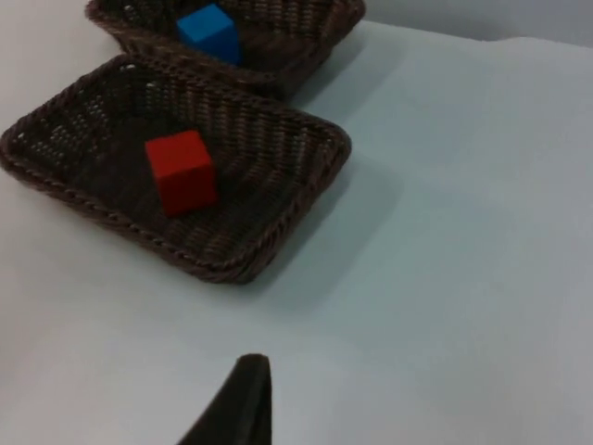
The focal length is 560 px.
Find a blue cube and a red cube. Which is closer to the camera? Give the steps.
Blue cube: pixel (207, 30), depth ≈ 61.9 cm
Red cube: pixel (180, 158), depth ≈ 49.0 cm
Depths: 49.0 < 61.9
Answer: red cube
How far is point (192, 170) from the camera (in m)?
0.48
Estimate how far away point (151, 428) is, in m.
0.40
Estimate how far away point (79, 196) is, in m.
0.47
